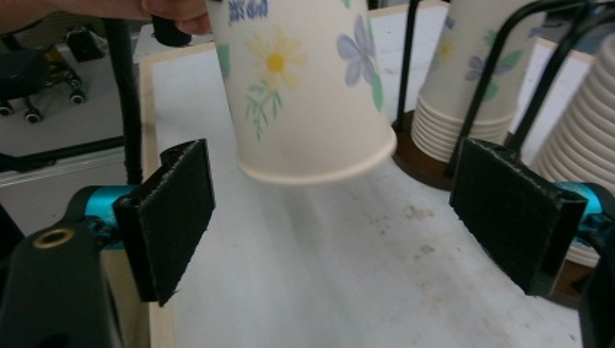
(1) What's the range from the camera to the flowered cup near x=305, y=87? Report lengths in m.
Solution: The depth is 0.10 m.
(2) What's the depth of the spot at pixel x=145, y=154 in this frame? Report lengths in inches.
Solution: That's 12 in.
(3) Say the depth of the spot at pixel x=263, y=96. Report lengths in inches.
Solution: 4 in from the camera.
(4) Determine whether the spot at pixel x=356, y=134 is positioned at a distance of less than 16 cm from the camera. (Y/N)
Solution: Y.
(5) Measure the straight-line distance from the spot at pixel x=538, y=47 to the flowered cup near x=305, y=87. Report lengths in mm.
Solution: I'd say 468 mm.
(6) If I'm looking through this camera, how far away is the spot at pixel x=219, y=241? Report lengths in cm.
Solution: Somewhere near 22 cm.
